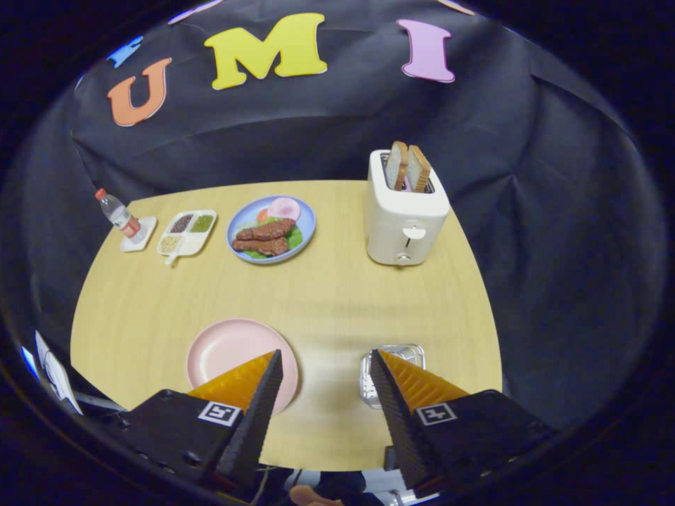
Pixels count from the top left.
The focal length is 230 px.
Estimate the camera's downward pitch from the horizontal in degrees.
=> Approx. 53°
